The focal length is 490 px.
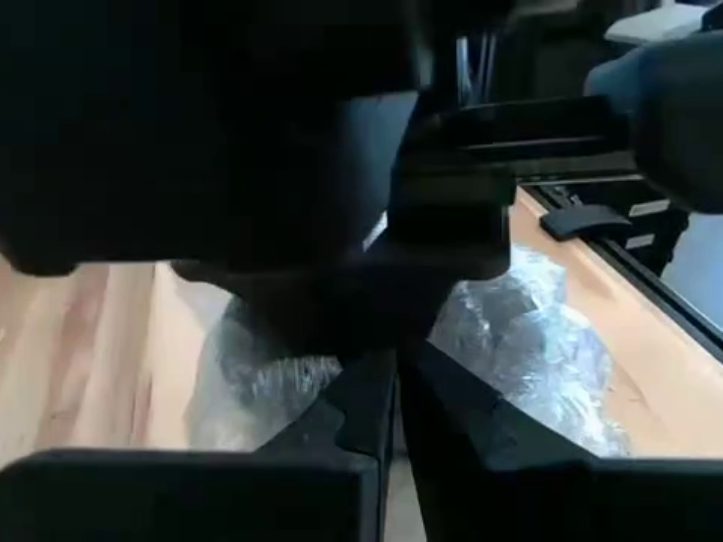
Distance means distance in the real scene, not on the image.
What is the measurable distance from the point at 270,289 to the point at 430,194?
2.02 inches

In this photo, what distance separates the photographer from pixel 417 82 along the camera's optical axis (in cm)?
4.7

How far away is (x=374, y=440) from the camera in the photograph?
61mm

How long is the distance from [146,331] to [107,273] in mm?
66

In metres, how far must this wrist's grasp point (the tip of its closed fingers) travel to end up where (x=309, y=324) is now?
0.030

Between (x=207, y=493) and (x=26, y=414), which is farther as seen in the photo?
(x=26, y=414)

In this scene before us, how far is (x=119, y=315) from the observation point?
26.6cm

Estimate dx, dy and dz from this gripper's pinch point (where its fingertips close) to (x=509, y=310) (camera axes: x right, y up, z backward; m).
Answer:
(0.032, 0.010, -0.021)

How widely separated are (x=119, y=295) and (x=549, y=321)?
0.788 ft

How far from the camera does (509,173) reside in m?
0.098

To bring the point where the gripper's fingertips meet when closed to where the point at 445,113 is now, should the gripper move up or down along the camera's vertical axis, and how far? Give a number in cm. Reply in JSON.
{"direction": "up", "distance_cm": 5.3}

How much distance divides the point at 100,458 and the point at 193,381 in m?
0.207

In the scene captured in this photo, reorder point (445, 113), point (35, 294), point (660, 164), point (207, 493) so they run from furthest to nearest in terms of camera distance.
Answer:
point (35, 294) → point (445, 113) → point (660, 164) → point (207, 493)

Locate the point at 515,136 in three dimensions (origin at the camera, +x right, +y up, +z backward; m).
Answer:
(0.030, 0.027, -0.097)

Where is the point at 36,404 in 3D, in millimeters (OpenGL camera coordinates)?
(-150, -62, -220)

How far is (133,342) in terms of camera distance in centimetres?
24.9

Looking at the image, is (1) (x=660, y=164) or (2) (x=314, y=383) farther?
(2) (x=314, y=383)

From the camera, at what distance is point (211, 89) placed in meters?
0.046

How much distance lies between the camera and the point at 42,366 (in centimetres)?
23.8

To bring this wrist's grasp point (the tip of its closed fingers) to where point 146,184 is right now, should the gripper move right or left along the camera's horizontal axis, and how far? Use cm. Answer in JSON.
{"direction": "left", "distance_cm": 3.0}

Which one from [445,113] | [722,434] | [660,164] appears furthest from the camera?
[722,434]

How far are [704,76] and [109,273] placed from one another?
0.999 feet

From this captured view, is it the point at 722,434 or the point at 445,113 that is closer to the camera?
the point at 445,113

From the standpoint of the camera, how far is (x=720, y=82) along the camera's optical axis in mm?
71

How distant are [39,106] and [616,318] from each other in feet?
0.881

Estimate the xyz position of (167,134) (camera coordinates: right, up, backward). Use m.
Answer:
(-0.019, 0.013, -0.048)

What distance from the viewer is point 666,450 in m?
0.196
